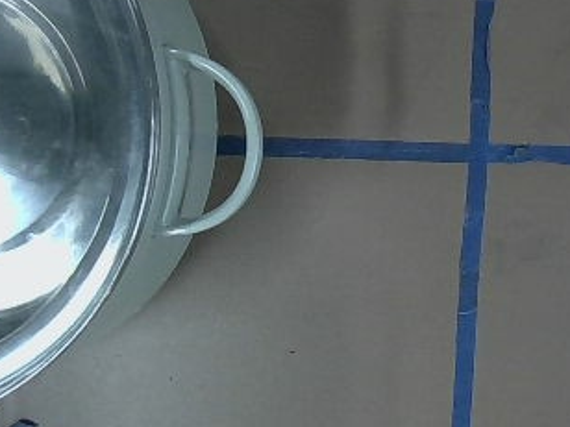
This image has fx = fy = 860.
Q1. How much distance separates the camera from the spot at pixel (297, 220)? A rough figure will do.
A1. The range from the camera to the spot at pixel (297, 220) is 18 inches.

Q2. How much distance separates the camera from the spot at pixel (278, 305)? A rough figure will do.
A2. The range from the camera to the spot at pixel (278, 305) is 18 inches.

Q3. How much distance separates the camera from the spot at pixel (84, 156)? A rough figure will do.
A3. The range from the camera to the spot at pixel (84, 156) is 16 inches.

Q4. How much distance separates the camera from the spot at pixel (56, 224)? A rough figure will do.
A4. The range from the camera to the spot at pixel (56, 224) is 16 inches.

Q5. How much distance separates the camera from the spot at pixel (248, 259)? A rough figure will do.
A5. The range from the camera to the spot at pixel (248, 259) is 18 inches.

